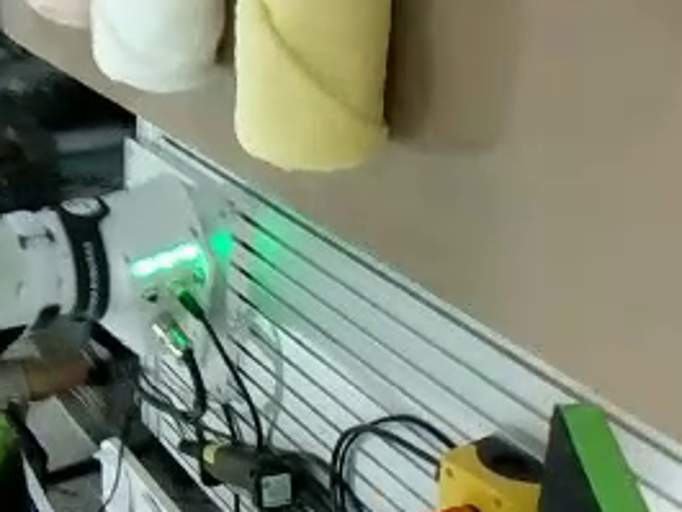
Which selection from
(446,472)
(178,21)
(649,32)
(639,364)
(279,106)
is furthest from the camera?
(446,472)

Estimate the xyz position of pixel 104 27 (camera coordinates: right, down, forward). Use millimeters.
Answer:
(-148, -142, 558)

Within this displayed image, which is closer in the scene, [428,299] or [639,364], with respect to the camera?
[639,364]

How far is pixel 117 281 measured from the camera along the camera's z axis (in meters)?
0.91

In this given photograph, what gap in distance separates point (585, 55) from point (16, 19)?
0.74 metres

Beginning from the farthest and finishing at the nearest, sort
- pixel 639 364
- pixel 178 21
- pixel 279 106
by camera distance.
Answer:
pixel 178 21 > pixel 279 106 > pixel 639 364

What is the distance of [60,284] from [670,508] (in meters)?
0.59

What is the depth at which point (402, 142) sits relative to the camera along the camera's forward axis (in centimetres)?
46.6

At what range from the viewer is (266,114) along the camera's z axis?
1.435ft

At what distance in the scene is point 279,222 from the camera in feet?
2.80

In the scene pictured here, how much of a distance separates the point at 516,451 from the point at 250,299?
356 mm

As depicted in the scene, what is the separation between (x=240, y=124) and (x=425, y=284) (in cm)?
12.4

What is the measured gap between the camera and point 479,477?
624mm

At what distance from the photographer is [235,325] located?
0.96 metres

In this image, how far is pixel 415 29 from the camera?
440 mm

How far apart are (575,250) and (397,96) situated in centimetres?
12.8

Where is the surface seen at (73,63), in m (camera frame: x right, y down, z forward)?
(-0.246, -0.176, 0.821)

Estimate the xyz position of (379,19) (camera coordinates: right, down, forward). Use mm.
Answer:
(19, -111, 430)

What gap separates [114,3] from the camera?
54.5 centimetres

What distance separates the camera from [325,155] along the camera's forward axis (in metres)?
0.44

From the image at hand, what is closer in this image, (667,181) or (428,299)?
(667,181)

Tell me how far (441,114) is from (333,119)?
0.170 feet
